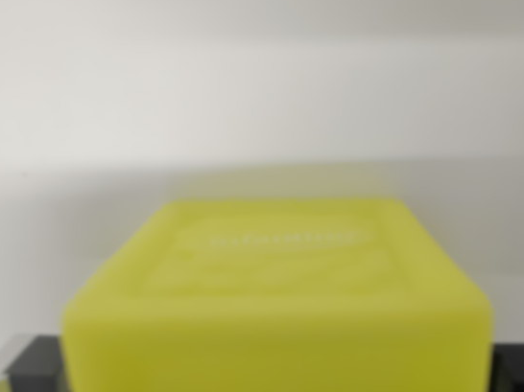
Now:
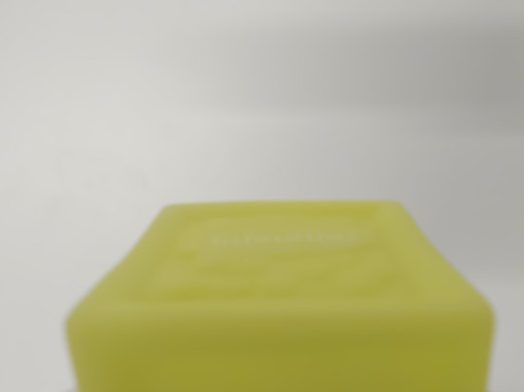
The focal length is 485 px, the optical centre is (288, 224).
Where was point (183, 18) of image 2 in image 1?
out of view
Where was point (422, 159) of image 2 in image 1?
out of view
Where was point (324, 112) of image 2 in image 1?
[393, 182]
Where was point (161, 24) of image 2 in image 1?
out of view
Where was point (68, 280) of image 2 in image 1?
out of view
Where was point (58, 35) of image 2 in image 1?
out of view
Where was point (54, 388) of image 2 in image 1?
out of view
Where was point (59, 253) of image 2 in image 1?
out of view
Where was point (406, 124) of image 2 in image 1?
out of view
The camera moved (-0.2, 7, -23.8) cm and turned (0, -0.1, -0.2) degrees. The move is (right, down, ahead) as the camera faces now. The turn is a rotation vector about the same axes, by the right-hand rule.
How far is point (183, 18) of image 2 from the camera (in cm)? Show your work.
In image 1: out of view, so can't triangulate
Depth ≈ 32.7 cm
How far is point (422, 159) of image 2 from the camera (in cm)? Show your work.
In image 1: out of view, so can't triangulate
Depth ≈ 35.6 cm
